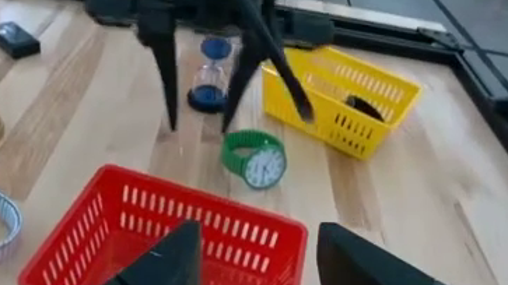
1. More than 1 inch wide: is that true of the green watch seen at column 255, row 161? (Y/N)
Y.
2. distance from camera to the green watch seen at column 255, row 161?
Close to 15.9 inches.
